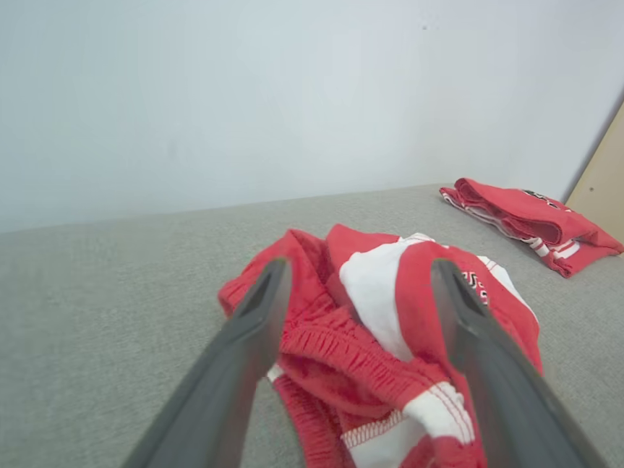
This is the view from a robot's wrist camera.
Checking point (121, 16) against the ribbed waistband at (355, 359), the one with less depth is the ribbed waistband at (355, 359).
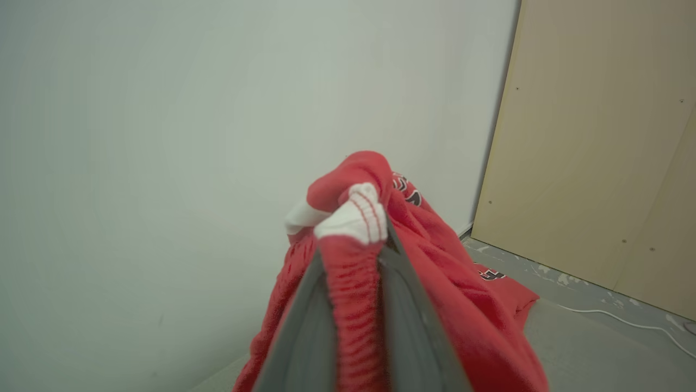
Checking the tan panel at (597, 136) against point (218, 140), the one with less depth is point (218, 140).
